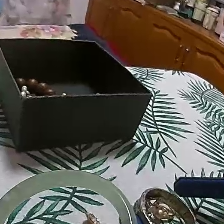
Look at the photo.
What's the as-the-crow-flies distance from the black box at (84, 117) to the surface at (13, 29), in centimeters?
123.3
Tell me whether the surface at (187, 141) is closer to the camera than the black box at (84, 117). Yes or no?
no
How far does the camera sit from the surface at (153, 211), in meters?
0.203
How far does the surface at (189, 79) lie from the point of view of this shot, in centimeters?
50.5
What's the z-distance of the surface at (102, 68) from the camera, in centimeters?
32.2
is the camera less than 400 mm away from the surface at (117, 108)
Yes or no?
yes
